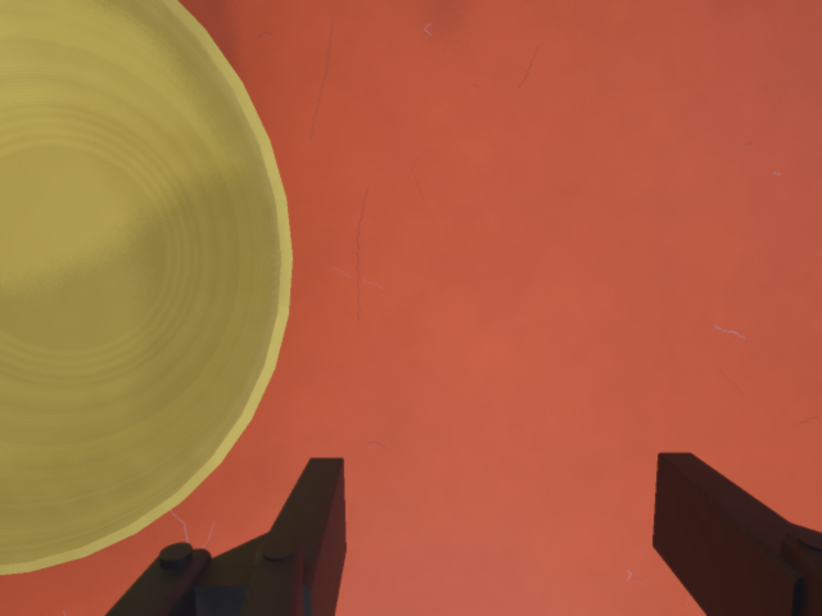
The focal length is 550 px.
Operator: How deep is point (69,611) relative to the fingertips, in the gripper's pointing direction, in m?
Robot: 0.088 m
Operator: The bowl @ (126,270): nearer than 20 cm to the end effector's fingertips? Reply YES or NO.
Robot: YES
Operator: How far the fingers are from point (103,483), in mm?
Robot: 135 mm
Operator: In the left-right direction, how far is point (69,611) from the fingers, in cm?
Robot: 15.7 cm to the left
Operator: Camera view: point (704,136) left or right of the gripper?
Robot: right
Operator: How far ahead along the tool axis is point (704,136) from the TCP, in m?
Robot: 0.107 m
